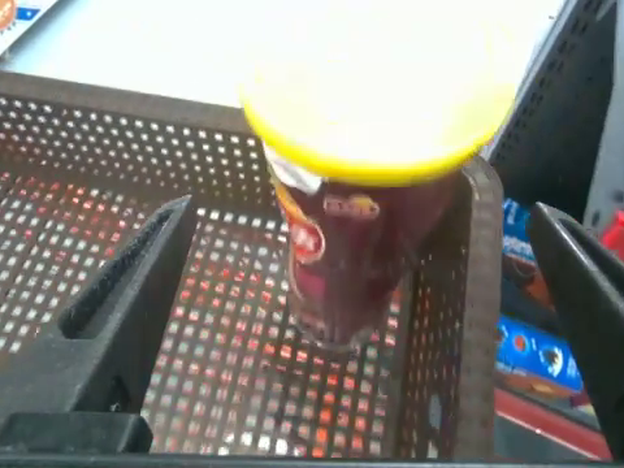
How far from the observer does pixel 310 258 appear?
145 millimetres

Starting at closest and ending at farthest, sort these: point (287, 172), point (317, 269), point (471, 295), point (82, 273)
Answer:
point (287, 172)
point (317, 269)
point (471, 295)
point (82, 273)

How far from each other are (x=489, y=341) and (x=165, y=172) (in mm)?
234

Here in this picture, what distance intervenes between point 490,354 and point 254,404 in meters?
0.145

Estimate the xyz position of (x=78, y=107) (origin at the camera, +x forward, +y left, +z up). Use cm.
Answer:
(27.2, 14.6, 8.0)

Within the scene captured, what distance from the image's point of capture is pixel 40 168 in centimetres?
32.7

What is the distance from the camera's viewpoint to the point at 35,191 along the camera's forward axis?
0.329 meters

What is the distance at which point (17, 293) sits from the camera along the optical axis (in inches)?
11.56

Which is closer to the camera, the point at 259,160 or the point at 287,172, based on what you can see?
the point at 287,172

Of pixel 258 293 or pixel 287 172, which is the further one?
pixel 258 293

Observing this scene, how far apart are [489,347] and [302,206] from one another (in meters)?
0.137

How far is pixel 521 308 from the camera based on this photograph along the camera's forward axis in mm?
512

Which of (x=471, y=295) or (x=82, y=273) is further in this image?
(x=82, y=273)

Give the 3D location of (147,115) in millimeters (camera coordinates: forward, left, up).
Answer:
(265, 101, 73)

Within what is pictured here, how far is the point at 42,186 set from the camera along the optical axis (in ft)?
1.086

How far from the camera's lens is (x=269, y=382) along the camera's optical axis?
268 millimetres

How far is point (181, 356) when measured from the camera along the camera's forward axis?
0.275 meters

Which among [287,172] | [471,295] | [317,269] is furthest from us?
[471,295]

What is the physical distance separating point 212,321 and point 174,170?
10.8 cm

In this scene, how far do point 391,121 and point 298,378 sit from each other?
209 mm

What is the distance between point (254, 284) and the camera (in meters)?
0.296

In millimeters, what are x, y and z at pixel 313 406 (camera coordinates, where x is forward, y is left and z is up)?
(262, -2, -107)

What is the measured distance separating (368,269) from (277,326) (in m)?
0.155
